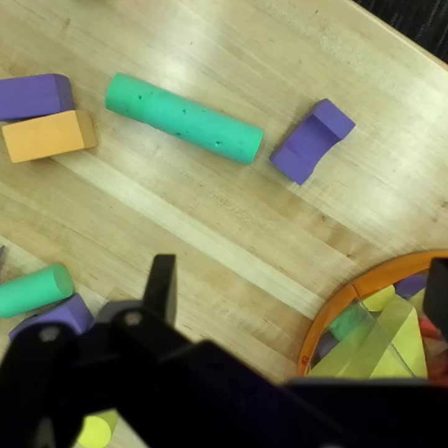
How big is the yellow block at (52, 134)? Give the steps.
True size ~ 8.6 cm
Edges: (6, 144), (93, 126)
Apparent size = sqrt((93 - 6)**2 + (144 - 126)**2) = 89 px
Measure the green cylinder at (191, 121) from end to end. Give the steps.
True size ~ 15.5 cm
Edges: (109, 88), (258, 148)
Apparent size = sqrt((258 - 109)**2 + (148 - 88)**2) = 161 px
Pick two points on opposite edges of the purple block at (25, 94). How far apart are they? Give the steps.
True size ~ 3.9 cm
Edges: (23, 77), (28, 118)
Apparent size = sqrt((28 - 23)**2 + (118 - 77)**2) = 41 px
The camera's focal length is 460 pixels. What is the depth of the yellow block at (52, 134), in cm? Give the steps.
Depth = focal length * true size / apparent size = 460 * 8.6 / 89 = 44.4 cm
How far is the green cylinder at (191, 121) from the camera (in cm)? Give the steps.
Depth = focal length * true size / apparent size = 460 * 15.5 / 161 = 44.3 cm
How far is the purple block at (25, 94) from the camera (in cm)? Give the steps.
Depth = focal length * true size / apparent size = 460 * 3.9 / 41 = 43.8 cm
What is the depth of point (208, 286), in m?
0.499
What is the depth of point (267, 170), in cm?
47.6
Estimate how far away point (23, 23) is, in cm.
45.9
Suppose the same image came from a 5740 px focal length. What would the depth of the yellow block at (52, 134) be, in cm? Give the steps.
Depth = focal length * true size / apparent size = 5740 * 8.6 / 89 = 554.7 cm
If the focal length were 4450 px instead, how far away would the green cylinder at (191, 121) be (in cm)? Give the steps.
Depth = focal length * true size / apparent size = 4450 * 15.5 / 161 = 428.4 cm
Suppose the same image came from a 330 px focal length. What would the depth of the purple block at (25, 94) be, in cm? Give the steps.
Depth = focal length * true size / apparent size = 330 * 3.9 / 41 = 31.4 cm
